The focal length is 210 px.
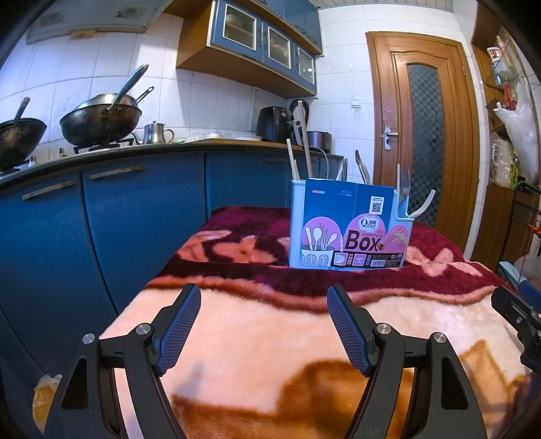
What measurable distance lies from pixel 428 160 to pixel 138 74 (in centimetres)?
165.6

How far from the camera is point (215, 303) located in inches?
8.09

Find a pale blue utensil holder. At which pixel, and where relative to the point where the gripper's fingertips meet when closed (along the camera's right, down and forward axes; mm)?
[348, 229], offset (107, -36, 124)

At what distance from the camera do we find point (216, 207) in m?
0.70

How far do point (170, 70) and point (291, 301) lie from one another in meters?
1.26

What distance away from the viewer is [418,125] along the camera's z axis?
1050mm

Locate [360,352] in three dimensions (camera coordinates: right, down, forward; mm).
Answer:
(37, 47, 65)

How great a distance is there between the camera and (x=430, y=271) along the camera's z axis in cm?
24.6

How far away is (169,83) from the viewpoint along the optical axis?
2.753 ft

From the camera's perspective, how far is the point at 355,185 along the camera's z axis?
238 millimetres

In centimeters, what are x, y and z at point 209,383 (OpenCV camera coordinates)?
(-4.1, 10.9, 11.6)

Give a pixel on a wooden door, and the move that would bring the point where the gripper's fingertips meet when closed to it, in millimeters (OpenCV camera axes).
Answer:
(423, 135), offset (1120, -718, 924)

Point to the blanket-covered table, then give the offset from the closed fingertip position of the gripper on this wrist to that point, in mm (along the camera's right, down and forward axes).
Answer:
(271, 338), offset (5, 57, 33)

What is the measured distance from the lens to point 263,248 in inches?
13.52

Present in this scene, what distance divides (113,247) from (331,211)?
52.3 centimetres

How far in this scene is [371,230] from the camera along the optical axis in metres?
0.25

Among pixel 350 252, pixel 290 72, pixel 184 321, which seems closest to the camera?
pixel 184 321

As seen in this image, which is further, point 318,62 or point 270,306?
point 318,62

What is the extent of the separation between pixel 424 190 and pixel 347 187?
4.663 feet

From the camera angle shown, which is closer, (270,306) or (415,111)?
(270,306)
